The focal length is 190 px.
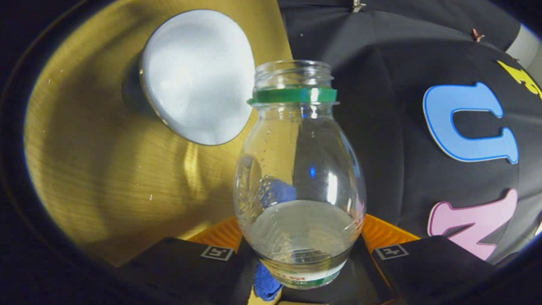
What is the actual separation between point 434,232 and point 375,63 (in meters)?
0.487

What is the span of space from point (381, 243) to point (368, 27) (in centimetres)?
50.9

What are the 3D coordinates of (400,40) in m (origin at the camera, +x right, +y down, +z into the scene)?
(0.298, -0.306, 0.284)

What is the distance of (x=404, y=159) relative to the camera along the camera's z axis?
352 mm

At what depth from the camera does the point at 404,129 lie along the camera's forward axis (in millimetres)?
360

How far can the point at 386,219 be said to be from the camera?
1.098 feet

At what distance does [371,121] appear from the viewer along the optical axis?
1.317ft

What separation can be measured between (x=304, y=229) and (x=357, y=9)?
0.554 m

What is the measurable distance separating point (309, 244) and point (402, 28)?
0.524 m

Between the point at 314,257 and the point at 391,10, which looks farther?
the point at 391,10

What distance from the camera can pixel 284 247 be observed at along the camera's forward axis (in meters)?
0.079

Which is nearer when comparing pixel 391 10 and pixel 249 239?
pixel 249 239

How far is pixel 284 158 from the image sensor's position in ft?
0.242

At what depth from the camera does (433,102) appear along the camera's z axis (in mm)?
295

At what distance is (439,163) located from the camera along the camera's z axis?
30.5 centimetres

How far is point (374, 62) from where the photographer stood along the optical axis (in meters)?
0.346

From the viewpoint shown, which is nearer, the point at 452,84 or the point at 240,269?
the point at 240,269

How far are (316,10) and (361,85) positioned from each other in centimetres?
29.4

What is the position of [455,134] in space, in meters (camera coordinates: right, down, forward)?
(0.451, -0.041, 0.288)

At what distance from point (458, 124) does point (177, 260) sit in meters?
0.563

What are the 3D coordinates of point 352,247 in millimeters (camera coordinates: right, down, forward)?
(42, 62, 85)
